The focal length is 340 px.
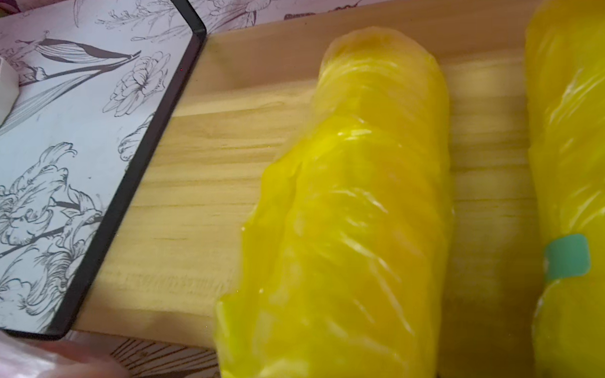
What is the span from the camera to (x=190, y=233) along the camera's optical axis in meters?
0.182

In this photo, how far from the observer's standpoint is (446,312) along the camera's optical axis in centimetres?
11.6

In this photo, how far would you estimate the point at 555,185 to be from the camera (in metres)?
0.086

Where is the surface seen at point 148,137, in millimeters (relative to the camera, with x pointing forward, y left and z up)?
(229, 94, 31)

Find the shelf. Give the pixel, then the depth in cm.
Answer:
(206, 164), 20.2 cm

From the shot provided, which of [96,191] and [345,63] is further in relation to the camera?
[96,191]

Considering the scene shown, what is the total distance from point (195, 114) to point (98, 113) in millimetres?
113

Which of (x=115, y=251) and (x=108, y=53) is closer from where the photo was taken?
(x=115, y=251)

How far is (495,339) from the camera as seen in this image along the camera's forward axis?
4.18 inches

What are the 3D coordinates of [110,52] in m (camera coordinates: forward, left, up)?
(0.340, 0.174, 0.120)

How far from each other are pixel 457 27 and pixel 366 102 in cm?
11.4

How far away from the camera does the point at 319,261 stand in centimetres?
7.7

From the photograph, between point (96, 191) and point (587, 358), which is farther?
point (96, 191)

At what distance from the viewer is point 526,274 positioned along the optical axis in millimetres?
109

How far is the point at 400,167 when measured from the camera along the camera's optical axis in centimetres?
9.3

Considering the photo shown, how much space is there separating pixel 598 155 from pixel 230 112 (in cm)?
18.8

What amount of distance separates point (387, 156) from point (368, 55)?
47 millimetres

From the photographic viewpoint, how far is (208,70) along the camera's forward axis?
0.817ft
